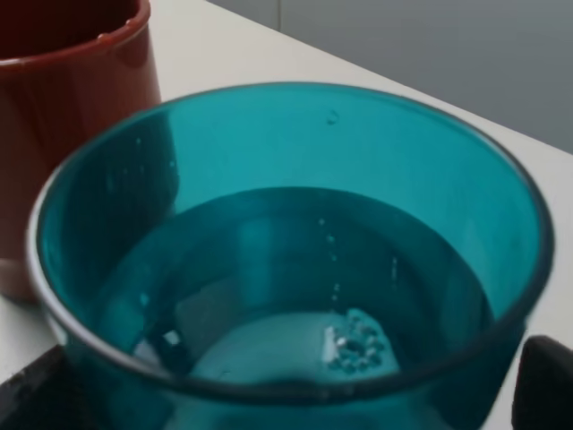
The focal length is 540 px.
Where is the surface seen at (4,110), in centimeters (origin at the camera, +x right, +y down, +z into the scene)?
(-7.4, -2.8, 14.4)

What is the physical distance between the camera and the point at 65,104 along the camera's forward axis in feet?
0.492

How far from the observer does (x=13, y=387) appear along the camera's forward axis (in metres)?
0.096

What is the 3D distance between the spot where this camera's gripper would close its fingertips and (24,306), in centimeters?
11.9

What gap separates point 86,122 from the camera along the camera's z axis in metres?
0.156

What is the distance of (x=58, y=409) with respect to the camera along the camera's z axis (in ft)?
0.354

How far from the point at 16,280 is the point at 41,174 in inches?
1.89

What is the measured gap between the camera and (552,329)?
0.191 meters

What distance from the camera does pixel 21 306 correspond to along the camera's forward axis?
193 mm

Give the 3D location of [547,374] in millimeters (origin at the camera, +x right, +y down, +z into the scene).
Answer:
(50, 31, 107)

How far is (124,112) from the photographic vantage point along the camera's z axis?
166 millimetres

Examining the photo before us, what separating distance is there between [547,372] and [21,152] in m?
0.141

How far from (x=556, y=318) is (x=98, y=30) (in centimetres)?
19.9

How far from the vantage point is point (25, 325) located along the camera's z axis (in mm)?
187

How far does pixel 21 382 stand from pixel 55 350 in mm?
14

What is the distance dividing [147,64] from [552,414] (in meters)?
0.145

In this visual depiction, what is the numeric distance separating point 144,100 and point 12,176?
45 millimetres

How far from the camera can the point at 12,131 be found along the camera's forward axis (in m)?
0.148

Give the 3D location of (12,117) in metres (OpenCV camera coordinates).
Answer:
(-0.073, -0.026, 0.146)
